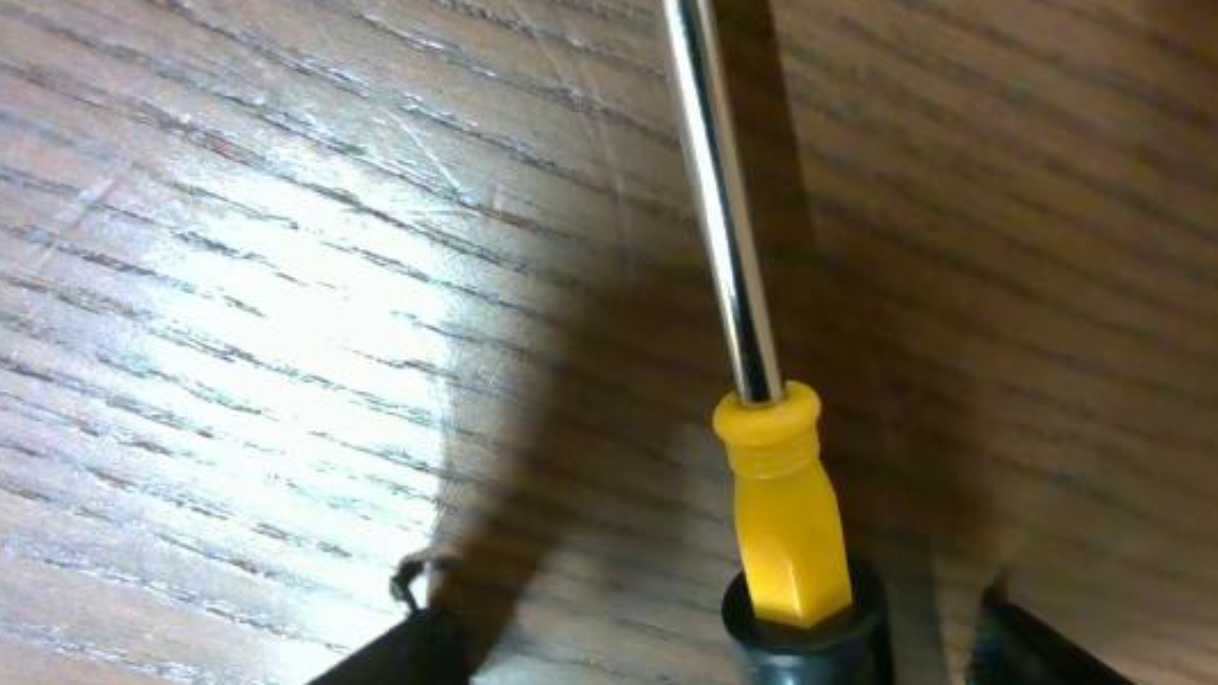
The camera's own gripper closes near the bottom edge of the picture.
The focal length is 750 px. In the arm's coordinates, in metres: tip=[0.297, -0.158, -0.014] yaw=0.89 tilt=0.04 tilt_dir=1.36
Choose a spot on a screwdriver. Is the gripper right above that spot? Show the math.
Screwdriver: at (807, 594)
Going straight down, the gripper lands at: (710, 660)
Offset right in the picture ~ 0.009 m
Offset up in the picture ~ 0.020 m
Picture right, in the arm's axes = (cos(yaw), sin(yaw)) = (cos(0.89), sin(0.89)) = (0.629, 0.777)
Picture up, in the arm's axes = (-sin(yaw), cos(yaw)) = (-0.777, 0.629)
Move = offset right * picture right + offset up * picture up = 0.009 * (0.629, 0.777) + 0.020 * (-0.777, 0.629) = (-0.010, 0.020) m
Goal = tip + move = (0.297, -0.158) + (-0.010, 0.020) = (0.287, -0.138) m
Distance to move = sqrt((-0.010)**2 + 0.020**2) = 0.022 m
Lined up (within 0.02 m)? 0.022 >= 0.02, so no
